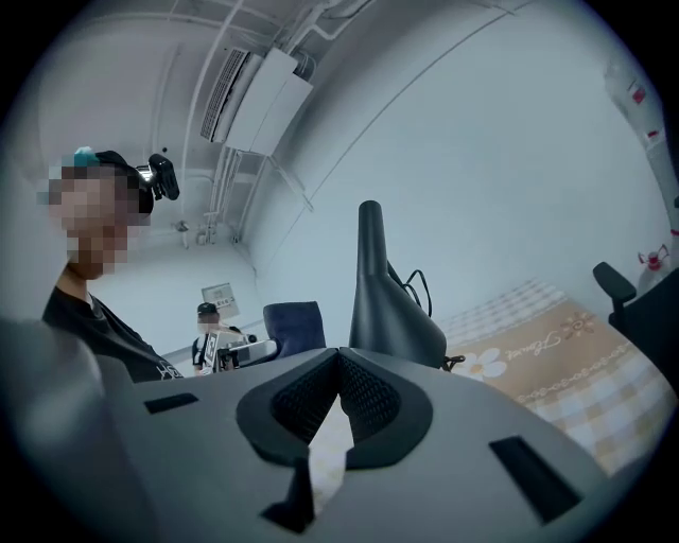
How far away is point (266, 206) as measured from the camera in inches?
80.10

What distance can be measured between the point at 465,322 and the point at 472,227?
0.498 m

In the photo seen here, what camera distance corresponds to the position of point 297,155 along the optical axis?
1535 millimetres

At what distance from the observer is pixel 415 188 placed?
0.867 meters

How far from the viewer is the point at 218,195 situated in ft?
5.871

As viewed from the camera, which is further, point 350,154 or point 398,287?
point 350,154

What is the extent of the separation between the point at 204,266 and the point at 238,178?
1.471 m

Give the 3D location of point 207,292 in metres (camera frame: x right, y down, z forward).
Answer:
(-1.988, 0.355, 2.029)

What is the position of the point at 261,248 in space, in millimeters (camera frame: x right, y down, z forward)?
(-1188, -314, 2335)

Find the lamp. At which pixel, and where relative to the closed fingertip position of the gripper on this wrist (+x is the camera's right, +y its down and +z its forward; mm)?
(387, 309), offset (63, -7, 69)

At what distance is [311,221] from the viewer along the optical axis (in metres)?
1.532

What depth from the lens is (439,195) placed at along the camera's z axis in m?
0.783

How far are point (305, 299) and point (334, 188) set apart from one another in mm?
1216

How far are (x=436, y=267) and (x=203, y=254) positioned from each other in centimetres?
313.7

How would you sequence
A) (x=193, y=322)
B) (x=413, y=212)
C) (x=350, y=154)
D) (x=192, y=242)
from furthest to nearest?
1. (x=192, y=242)
2. (x=193, y=322)
3. (x=350, y=154)
4. (x=413, y=212)

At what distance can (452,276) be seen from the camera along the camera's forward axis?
0.798 metres

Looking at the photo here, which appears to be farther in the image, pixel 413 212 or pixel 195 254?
pixel 195 254

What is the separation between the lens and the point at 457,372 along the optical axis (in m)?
0.383
